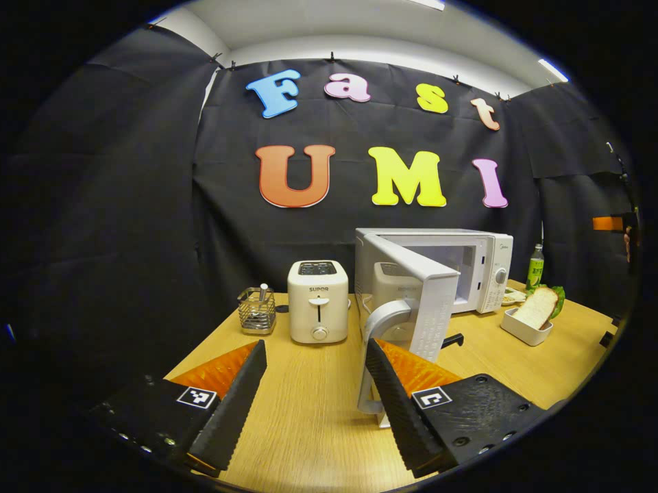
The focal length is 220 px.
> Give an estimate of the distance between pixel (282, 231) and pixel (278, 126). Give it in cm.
Just about 53.4 cm.
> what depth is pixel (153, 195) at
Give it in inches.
21.7 in, roughly.
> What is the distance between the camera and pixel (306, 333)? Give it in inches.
Around 16.4 in.
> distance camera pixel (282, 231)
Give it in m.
Roughly 0.840 m from the viewpoint.
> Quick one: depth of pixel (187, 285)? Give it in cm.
It's roughly 71.1 cm from the lens.
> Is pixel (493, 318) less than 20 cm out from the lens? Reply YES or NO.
NO
